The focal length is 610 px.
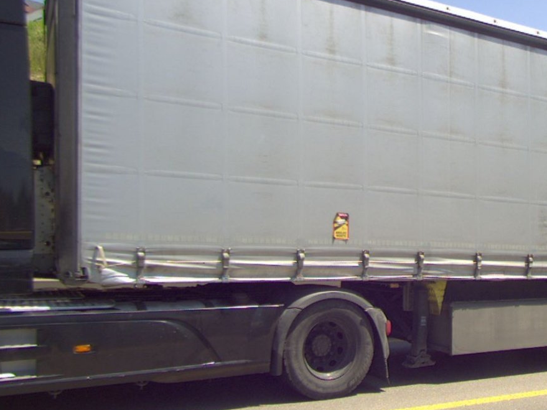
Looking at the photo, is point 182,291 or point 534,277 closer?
point 182,291

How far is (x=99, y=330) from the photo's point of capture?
5378 mm

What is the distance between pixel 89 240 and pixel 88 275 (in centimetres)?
27

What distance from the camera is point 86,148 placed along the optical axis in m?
5.14

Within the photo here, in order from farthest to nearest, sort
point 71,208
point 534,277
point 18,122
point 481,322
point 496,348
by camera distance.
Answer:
point 496,348 > point 534,277 > point 481,322 > point 71,208 > point 18,122

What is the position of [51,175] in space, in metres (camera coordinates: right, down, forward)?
(-1.67, -0.20, 5.11)

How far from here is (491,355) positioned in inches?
296

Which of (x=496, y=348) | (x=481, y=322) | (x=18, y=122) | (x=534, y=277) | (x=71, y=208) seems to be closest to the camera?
(x=18, y=122)

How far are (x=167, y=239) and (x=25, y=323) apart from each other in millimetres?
1277

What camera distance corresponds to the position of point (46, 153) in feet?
16.8

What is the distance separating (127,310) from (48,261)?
71 cm

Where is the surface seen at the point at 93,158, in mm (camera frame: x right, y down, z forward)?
(-1397, -343, 5232)

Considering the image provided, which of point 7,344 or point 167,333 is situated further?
point 167,333

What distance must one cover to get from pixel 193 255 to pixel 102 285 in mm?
745

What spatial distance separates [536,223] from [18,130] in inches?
213

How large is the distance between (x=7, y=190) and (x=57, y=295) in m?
0.84

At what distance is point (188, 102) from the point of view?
5535mm

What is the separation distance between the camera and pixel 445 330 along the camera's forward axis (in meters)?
7.58

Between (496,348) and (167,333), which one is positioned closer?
(167,333)

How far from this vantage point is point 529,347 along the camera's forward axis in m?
8.23

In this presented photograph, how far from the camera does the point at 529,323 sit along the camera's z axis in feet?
22.8

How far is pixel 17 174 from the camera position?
499 cm

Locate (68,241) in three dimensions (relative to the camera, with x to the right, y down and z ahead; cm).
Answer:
(-156, 29, 512)
